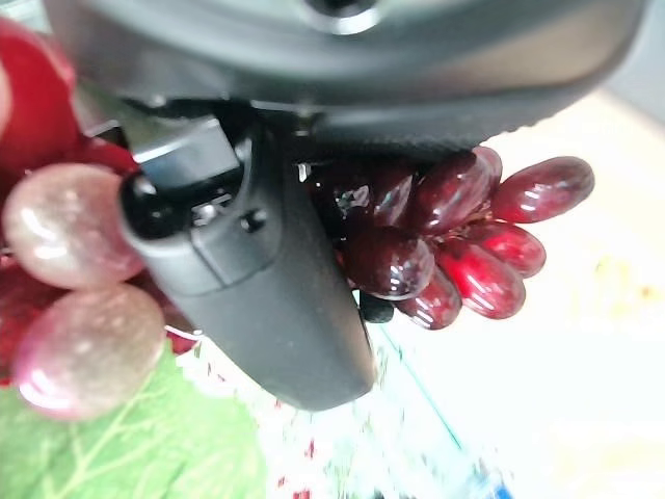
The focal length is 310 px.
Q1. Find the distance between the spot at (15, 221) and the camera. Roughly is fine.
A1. Approx. 3 in.

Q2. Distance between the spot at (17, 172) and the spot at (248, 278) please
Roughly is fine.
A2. Approx. 3 in.

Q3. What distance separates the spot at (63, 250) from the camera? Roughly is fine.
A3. Approx. 3 in.

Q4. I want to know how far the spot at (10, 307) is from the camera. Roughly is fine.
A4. Approx. 3 in.

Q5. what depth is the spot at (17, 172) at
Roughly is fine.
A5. Approx. 3 in.

